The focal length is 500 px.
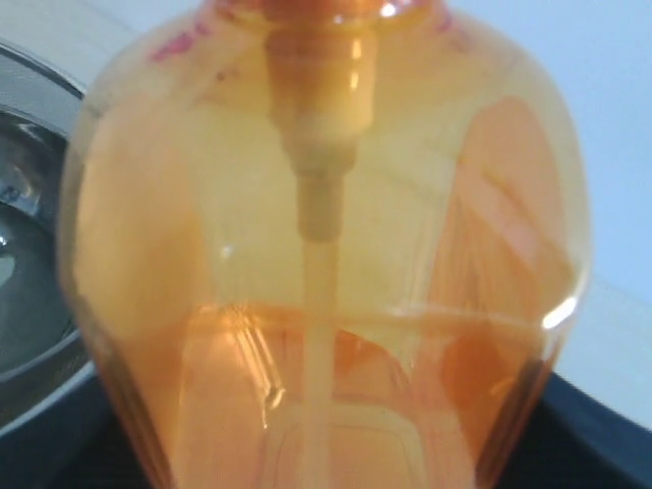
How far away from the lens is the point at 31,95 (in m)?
0.222

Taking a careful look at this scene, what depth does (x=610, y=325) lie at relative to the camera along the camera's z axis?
0.466 m

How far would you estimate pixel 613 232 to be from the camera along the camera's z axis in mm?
489

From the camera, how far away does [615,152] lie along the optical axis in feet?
1.437

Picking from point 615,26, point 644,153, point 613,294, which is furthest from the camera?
point 613,294

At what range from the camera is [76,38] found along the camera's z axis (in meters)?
0.404

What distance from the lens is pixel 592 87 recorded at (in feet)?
1.337

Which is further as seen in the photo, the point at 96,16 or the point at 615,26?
the point at 96,16

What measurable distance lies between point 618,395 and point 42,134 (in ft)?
1.399

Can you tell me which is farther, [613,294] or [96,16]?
[613,294]

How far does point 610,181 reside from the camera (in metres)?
0.456

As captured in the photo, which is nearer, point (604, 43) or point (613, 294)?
point (604, 43)

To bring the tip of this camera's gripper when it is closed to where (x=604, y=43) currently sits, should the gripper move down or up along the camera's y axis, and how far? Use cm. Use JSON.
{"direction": "up", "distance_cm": 17.0}

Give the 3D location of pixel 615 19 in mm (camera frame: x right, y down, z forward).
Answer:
(215, -151, 375)

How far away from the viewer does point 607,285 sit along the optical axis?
0.521m

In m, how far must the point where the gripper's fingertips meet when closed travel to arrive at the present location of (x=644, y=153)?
0.425

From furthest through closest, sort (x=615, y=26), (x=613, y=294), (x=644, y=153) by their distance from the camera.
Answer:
(x=613, y=294), (x=644, y=153), (x=615, y=26)

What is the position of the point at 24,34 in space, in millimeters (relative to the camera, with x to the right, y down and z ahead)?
(-224, -142, 378)

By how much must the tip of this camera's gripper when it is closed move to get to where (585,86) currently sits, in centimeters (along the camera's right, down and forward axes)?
(21.0, -14.3, 28.8)

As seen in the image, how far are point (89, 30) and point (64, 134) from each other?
249 millimetres

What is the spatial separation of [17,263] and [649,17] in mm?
431

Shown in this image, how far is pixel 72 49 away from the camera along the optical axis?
1.287ft

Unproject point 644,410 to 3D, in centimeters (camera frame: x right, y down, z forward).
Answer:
(24.9, 14.4, 39.4)

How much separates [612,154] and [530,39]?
0.130m

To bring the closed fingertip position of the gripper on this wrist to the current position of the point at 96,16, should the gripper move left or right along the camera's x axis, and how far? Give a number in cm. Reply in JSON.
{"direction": "left", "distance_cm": 19.9}

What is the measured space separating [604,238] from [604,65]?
0.586 ft

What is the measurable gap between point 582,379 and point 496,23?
28.1 centimetres
